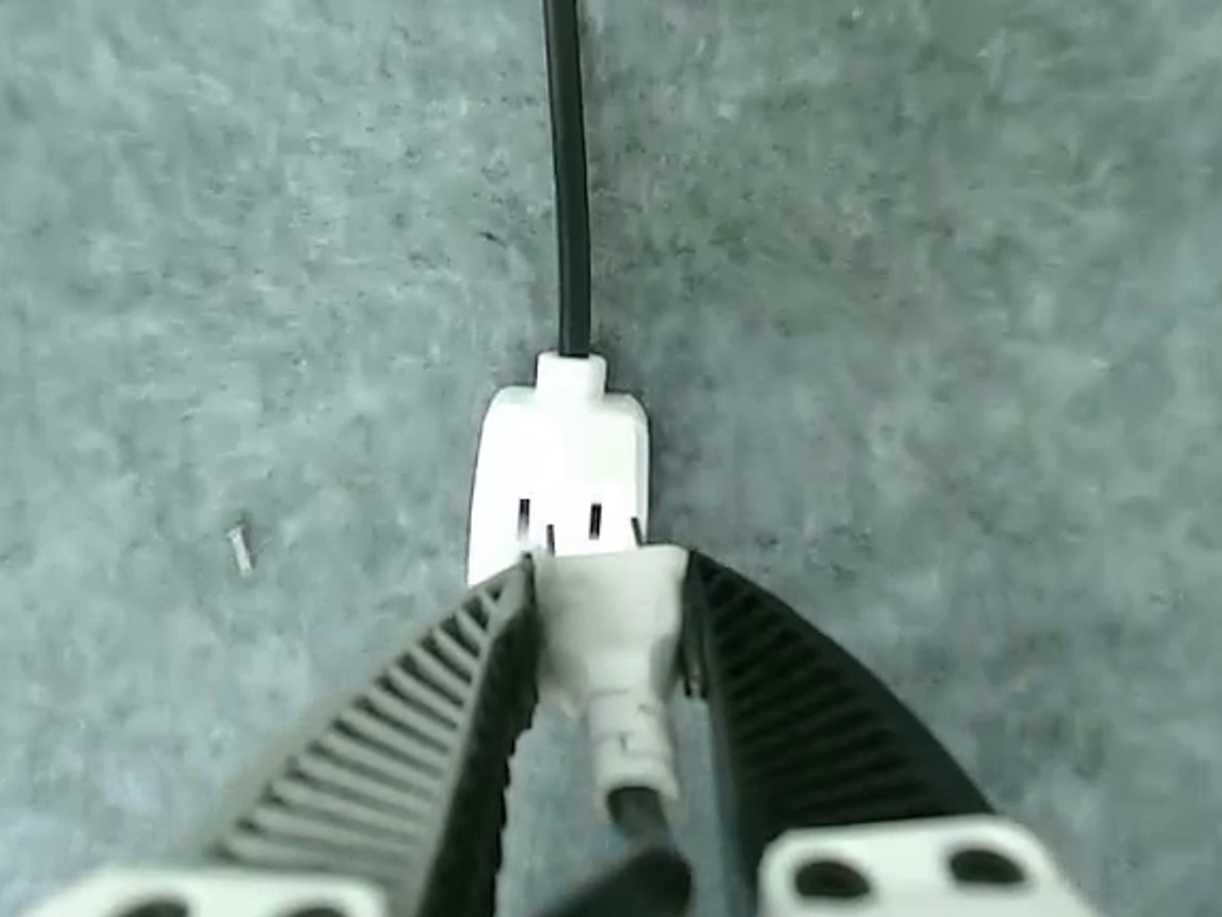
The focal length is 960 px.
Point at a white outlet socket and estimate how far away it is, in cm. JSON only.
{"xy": [564, 446], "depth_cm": 16.1}
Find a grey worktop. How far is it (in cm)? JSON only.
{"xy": [999, 329], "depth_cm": 17.9}
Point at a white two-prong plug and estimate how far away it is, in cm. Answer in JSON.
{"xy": [608, 638], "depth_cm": 12.3}
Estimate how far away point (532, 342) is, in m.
0.175
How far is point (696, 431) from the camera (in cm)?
18.1
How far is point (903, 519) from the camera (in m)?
0.188
